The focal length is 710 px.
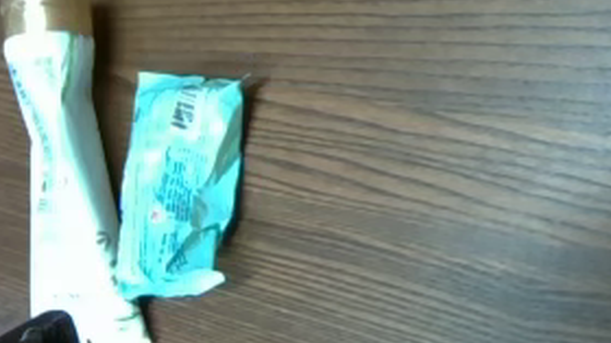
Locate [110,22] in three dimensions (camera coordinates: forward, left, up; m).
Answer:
(0.451, 0.120, 0.093)

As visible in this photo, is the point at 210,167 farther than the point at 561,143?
Yes

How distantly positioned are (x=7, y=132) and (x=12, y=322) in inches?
4.72

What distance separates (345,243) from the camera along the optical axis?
38.1 cm

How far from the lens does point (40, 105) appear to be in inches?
16.14

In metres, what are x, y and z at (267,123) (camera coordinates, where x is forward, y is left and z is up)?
(0.402, 0.020, 0.027)

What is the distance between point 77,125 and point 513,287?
0.819 feet

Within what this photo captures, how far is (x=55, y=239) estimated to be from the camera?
425 mm

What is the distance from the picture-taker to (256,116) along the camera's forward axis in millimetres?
405

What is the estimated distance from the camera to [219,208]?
15.66 inches

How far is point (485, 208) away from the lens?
347 mm

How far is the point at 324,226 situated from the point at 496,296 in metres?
0.098

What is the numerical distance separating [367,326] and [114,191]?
0.578 feet

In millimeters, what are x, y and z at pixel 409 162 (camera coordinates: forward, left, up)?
(364, -54, 5)

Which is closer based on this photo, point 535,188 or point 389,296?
point 535,188

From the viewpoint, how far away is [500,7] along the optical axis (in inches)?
13.44

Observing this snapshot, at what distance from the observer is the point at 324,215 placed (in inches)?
15.22

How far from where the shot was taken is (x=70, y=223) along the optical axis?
41.7cm

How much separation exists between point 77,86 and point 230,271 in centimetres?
13.4

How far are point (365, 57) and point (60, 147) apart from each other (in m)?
0.174

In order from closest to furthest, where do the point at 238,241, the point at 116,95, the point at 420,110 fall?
the point at 420,110
the point at 238,241
the point at 116,95

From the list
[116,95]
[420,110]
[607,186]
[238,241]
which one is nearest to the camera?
[607,186]
